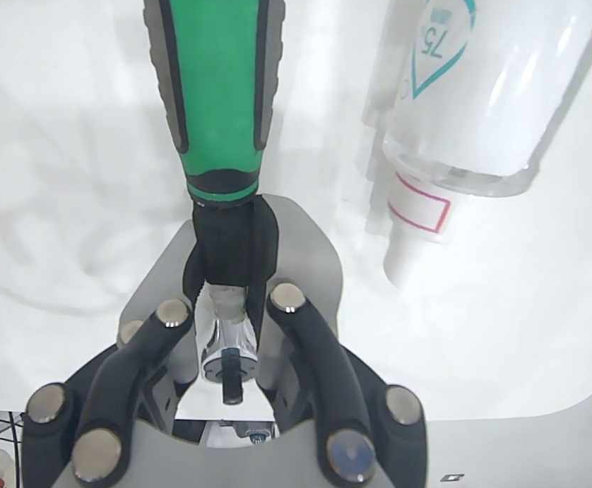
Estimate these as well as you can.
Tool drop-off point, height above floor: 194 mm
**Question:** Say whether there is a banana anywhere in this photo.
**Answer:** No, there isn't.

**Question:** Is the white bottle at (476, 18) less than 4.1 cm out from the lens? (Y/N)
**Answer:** N

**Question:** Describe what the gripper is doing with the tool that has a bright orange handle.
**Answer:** The tool's handle is actually green and black, and the gripper's fingers are on either side of the tool's lower end.

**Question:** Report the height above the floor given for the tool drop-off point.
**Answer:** The tool drop-off point is given as 194 mm above the floor.

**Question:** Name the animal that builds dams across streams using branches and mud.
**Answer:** The beaver.

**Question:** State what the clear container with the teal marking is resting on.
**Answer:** The clear container is on a white surface.

